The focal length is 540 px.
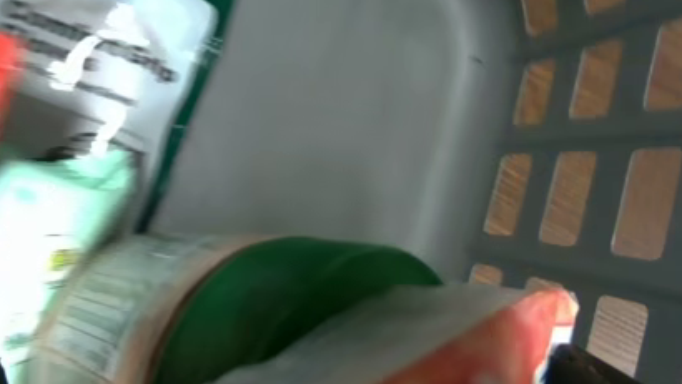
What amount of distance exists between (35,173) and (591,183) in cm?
13.8

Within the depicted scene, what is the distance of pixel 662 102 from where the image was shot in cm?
13.4

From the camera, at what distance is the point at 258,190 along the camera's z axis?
17.5cm

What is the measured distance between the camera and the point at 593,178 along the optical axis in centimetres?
14.7

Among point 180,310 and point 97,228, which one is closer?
point 180,310

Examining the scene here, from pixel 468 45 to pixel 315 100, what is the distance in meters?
0.058

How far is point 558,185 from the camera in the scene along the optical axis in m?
0.158

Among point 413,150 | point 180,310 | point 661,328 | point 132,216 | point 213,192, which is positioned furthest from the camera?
point 413,150

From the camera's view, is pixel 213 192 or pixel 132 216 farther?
pixel 213 192

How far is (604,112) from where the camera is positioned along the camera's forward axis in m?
0.149

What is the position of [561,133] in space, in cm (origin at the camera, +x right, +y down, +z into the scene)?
(6.2, -1.7, 16.2)

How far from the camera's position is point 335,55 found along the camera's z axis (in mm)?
182

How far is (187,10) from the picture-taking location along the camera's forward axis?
15.7cm

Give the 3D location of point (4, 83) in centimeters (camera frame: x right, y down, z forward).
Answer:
(-7.0, -2.2, 10.4)

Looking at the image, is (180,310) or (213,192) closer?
(180,310)

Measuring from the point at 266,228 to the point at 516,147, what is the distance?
0.273 ft

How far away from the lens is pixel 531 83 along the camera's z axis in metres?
0.177

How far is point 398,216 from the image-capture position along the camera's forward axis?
190 mm

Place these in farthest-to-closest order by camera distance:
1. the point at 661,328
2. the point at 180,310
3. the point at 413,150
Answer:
1. the point at 413,150
2. the point at 661,328
3. the point at 180,310

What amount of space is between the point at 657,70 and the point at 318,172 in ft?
0.317

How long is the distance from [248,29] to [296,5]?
0.72 inches

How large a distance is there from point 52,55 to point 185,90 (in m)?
0.039

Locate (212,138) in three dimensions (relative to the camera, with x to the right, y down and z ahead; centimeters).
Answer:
(-4.2, -1.7, 17.0)
